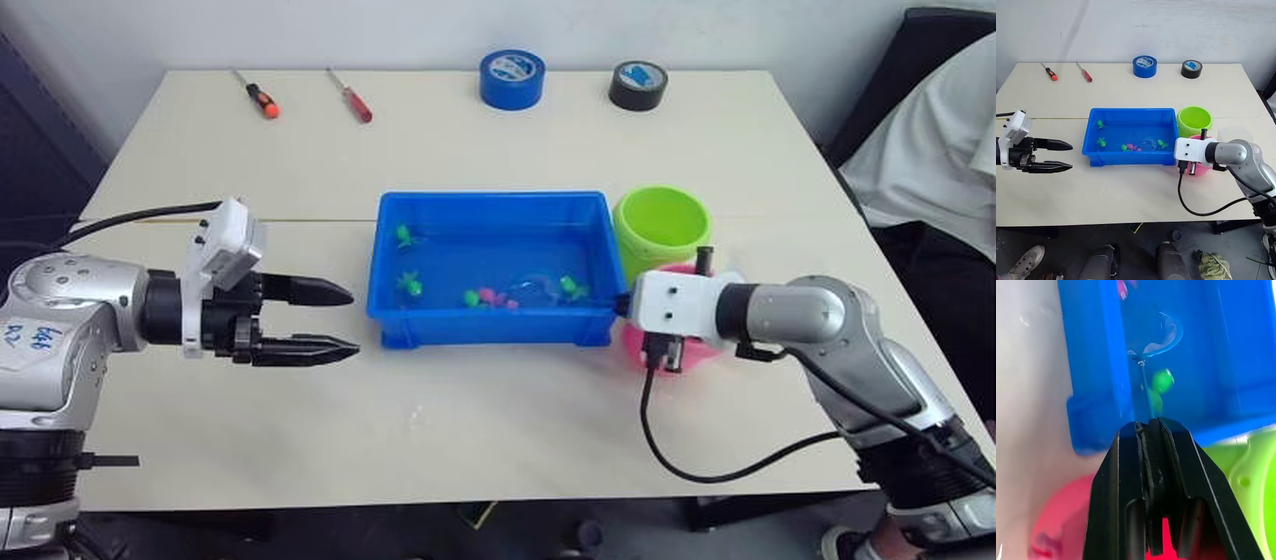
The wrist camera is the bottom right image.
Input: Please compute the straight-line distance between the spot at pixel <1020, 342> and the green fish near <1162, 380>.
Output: 112 millimetres
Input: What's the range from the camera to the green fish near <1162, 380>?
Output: 194 millimetres
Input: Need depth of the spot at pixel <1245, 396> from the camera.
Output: 232 millimetres
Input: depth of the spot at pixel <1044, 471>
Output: 157 millimetres
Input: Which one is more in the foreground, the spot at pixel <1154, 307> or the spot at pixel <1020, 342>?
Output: the spot at pixel <1020, 342>
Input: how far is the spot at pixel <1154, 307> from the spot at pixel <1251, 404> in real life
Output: 132 millimetres
